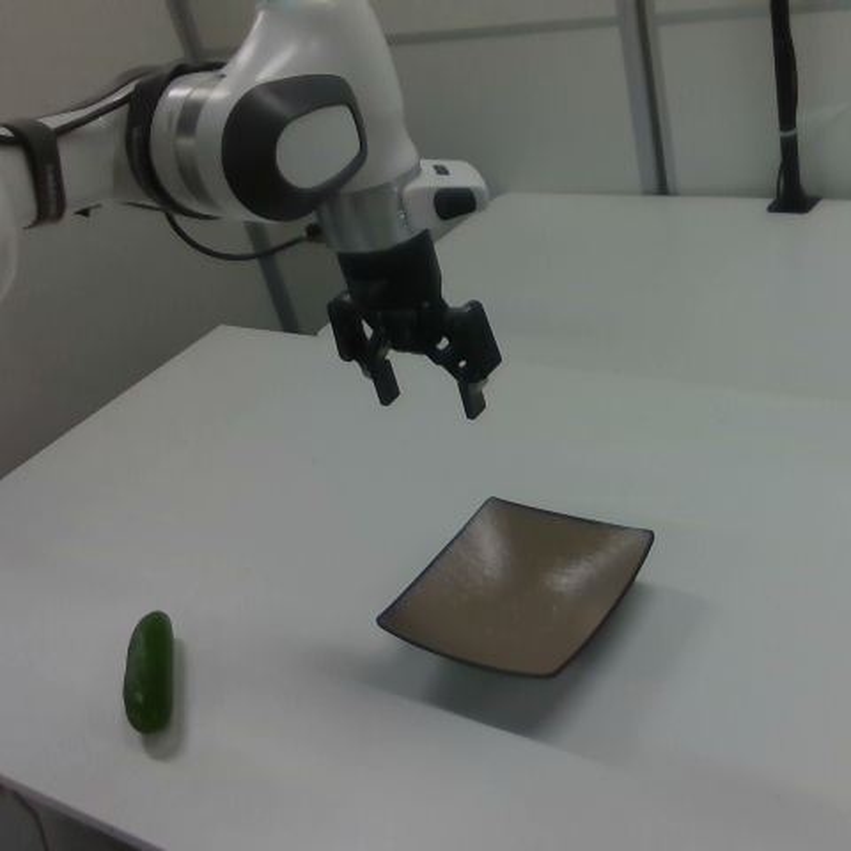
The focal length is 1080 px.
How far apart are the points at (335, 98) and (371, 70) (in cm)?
4.8
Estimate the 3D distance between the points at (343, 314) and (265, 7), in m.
0.260
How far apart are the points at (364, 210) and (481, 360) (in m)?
0.151
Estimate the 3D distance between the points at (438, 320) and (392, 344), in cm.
6.0
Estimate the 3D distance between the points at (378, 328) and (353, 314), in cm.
4.0
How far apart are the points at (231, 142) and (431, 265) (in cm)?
20.6
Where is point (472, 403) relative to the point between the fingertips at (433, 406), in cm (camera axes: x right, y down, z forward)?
3.7, -0.2, -3.6
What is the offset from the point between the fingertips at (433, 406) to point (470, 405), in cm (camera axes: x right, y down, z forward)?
3.6, -0.1, -3.8
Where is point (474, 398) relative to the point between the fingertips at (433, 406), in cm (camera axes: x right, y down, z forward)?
3.9, -0.7, -4.1
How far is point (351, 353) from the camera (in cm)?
92.2
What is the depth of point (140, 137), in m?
0.713
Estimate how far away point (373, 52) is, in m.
0.742
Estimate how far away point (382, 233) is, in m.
0.794
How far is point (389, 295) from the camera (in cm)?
82.8
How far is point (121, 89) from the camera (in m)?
0.740
